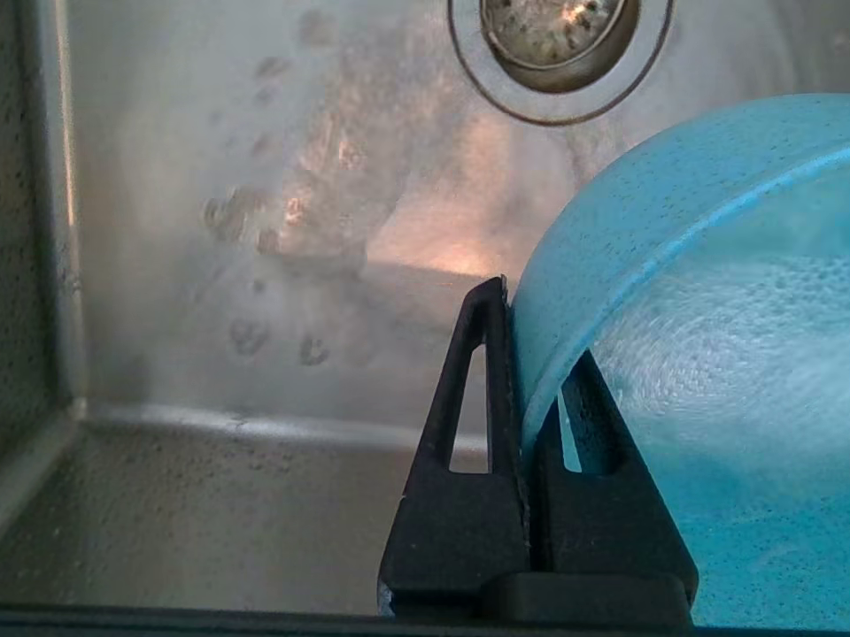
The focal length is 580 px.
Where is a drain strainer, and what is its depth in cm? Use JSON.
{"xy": [556, 56], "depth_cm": 31.1}
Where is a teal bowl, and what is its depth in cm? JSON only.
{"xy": [836, 465], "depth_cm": 17.2}
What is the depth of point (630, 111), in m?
0.326
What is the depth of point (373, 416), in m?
0.364
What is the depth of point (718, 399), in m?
0.175
